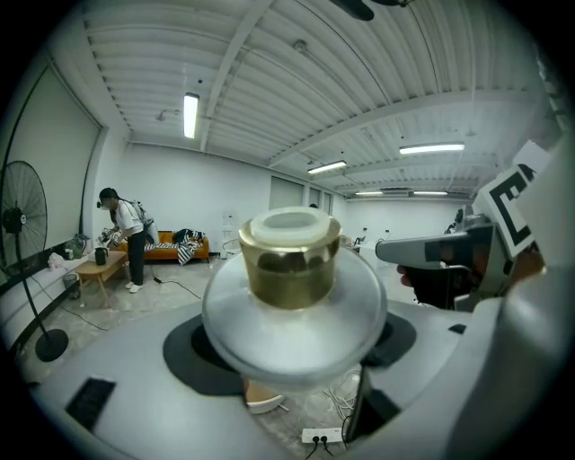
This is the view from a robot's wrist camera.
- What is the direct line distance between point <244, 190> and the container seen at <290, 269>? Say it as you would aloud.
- thirteen feet
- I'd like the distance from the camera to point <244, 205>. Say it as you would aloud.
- twelve feet
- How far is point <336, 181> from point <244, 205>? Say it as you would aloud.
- twelve feet
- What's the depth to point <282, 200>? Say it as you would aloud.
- fifteen feet
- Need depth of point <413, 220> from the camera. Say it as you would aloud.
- fifteen feet
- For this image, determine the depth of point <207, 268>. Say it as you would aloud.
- eight feet
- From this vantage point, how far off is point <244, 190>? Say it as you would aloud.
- twelve feet
